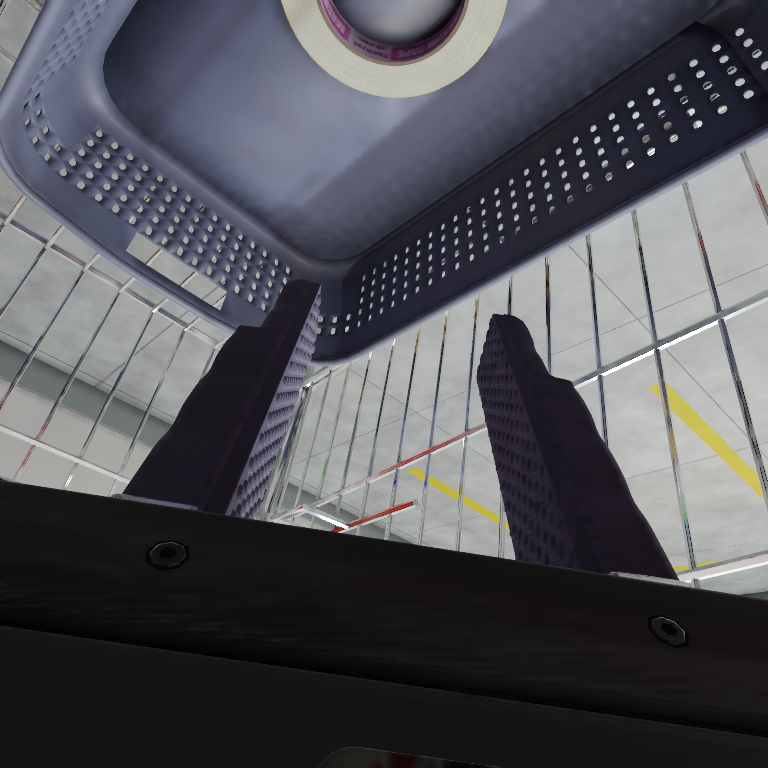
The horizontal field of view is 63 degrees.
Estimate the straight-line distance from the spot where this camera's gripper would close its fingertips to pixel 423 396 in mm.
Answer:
1359

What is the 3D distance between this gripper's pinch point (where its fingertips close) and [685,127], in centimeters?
22.2

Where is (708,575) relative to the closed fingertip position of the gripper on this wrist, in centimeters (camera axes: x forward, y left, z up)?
(7.8, -14.2, -10.4)

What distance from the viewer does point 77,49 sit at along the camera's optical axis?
0.366 metres

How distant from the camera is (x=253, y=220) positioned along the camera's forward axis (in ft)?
1.573

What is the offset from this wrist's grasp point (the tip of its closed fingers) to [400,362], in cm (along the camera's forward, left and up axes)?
(125.1, -3.3, 3.3)

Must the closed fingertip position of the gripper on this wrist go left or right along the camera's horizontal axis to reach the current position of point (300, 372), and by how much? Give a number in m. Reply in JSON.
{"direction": "left", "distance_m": 0.029}

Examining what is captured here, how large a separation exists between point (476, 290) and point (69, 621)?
35.7 centimetres

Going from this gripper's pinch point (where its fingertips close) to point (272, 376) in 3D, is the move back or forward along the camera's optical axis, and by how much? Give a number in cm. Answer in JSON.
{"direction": "back", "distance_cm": 6.9}

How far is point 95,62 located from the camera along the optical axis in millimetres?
388

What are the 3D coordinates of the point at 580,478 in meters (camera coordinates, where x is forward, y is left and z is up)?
(0.120, -0.038, -0.018)

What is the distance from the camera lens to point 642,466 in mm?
1717

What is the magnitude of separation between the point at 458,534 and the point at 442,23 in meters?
0.307

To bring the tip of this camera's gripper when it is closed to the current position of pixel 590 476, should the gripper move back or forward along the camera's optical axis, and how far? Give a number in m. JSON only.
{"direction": "back", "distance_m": 0.086}

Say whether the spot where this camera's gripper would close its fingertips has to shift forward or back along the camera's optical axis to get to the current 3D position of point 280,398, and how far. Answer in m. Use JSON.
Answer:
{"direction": "back", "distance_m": 0.072}

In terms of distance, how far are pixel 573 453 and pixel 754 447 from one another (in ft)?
0.694

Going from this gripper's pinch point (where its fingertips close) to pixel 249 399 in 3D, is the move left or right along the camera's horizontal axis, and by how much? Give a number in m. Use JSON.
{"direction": "left", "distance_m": 0.033}

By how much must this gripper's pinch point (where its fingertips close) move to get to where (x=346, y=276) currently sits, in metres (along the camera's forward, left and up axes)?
(0.300, 0.036, 0.070)

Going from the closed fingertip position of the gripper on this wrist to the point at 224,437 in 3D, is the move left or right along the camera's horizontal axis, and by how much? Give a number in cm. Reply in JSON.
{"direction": "left", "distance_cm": 3.4}

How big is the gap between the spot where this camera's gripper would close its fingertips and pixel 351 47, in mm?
218
